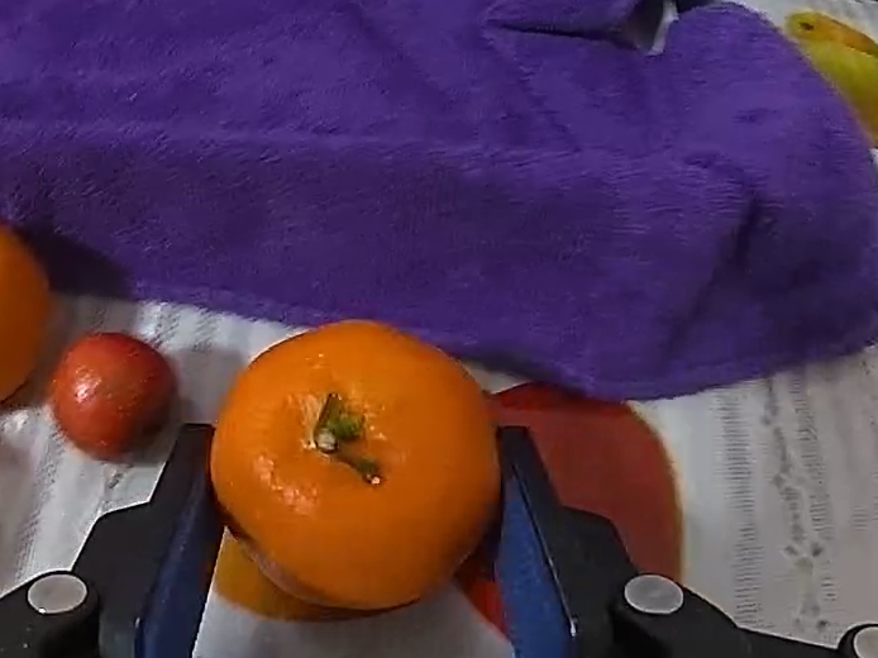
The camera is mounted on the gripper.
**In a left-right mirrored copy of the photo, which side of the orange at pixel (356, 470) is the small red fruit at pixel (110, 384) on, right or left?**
Right.

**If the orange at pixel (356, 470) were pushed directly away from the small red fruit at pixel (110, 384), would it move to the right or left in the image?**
Right.

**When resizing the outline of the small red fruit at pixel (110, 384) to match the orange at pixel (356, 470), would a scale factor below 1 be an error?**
Yes.

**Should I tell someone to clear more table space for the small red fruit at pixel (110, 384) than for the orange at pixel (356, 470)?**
No.

